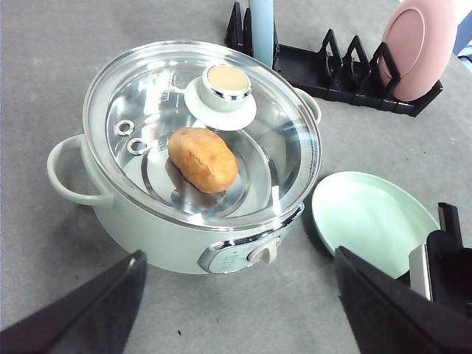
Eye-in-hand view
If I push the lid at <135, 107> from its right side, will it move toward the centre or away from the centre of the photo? Away from the centre
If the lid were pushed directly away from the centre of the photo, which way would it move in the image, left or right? Left
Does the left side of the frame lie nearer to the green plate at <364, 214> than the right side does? No
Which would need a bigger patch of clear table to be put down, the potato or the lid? The lid
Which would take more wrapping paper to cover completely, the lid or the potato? The lid
